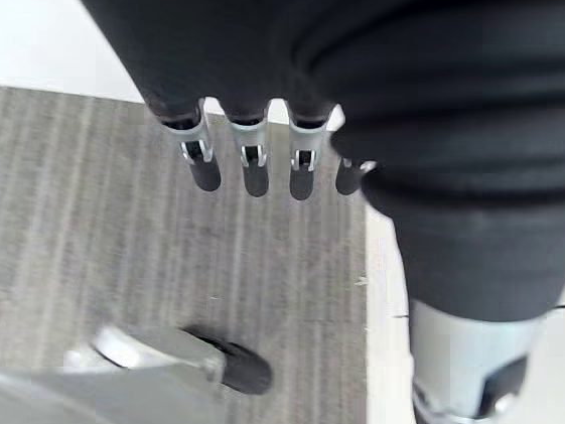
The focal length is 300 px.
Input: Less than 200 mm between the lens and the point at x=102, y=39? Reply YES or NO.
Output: NO
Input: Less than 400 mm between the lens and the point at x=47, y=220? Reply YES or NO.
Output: NO
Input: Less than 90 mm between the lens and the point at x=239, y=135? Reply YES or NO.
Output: NO
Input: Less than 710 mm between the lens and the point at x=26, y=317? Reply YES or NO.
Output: YES
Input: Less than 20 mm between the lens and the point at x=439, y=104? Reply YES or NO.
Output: NO
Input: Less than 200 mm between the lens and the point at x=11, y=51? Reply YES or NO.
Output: NO
